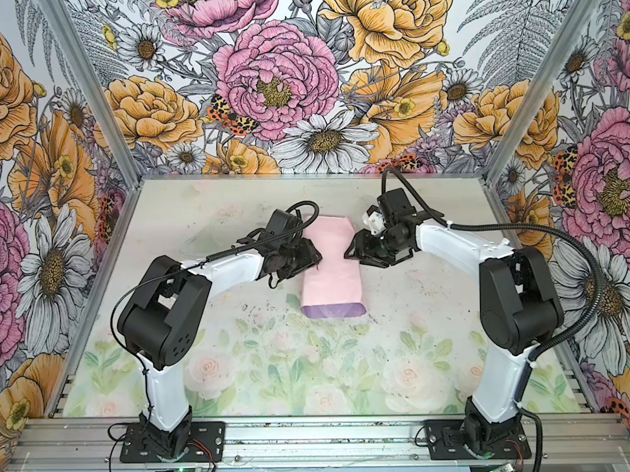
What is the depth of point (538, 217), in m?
1.06
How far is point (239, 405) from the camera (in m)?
0.80
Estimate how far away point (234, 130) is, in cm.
115.2
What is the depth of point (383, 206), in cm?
82.7
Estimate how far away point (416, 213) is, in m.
0.74
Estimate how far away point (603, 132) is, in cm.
83.7
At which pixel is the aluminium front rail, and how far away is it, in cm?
(588, 463), 76.7 cm
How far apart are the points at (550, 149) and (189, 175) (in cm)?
109.0
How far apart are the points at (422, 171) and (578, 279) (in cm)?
55.3
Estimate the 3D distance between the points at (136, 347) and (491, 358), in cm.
54.1
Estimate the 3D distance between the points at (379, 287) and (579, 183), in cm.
54.2
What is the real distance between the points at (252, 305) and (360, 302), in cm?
27.4
